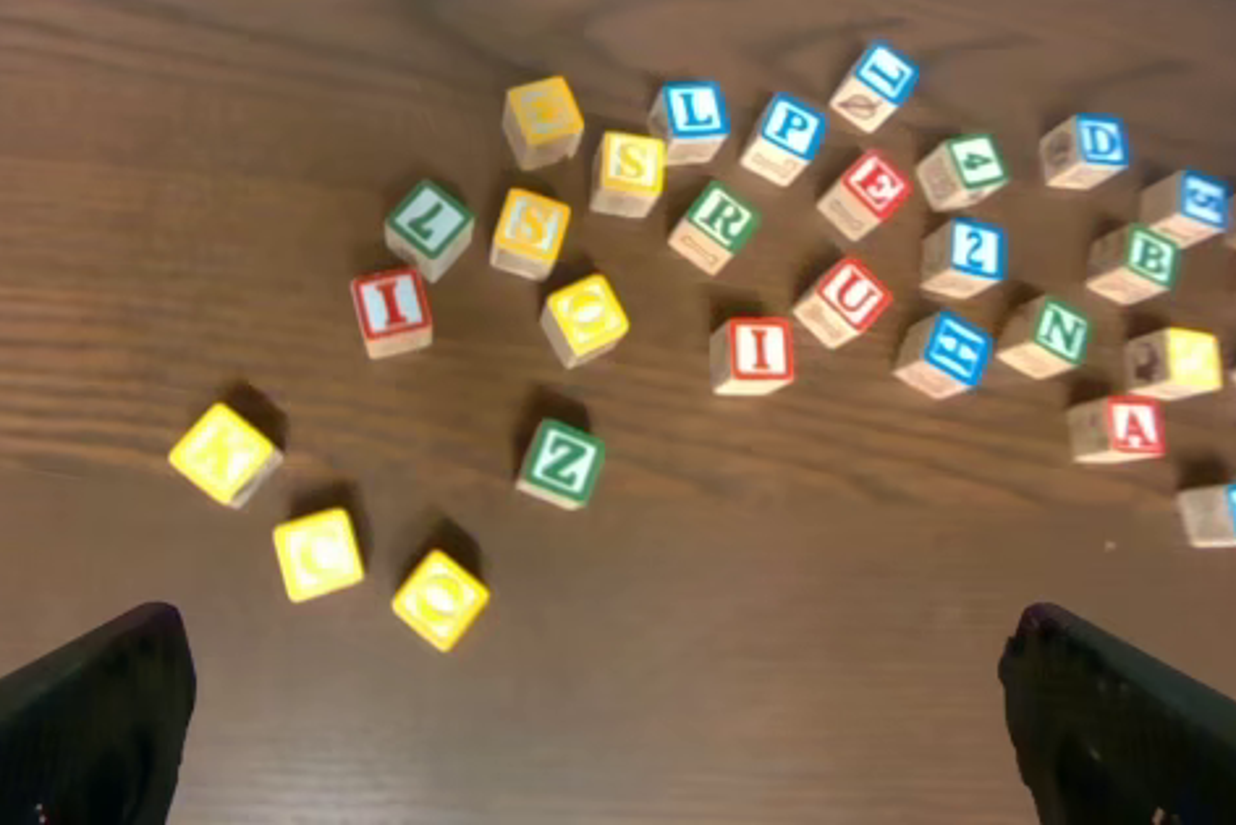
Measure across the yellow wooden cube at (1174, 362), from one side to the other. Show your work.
Physical size ≈ 3.8 cm
Edge pixels: (1174, 328), (1174, 399)
Apparent size = 399 − 328 = 71 px
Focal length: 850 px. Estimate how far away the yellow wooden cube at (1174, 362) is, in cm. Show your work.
Depth = focal length × physical size ÷ apparent size = 850 × 3.8 ÷ 71 = 45.5 cm
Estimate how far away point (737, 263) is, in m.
0.445
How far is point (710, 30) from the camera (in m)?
0.478
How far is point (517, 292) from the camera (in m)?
0.418
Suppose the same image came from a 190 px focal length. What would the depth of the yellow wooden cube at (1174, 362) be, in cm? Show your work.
Depth = focal length × physical size ÷ apparent size = 190 × 3.8 ÷ 71 = 10.2 cm
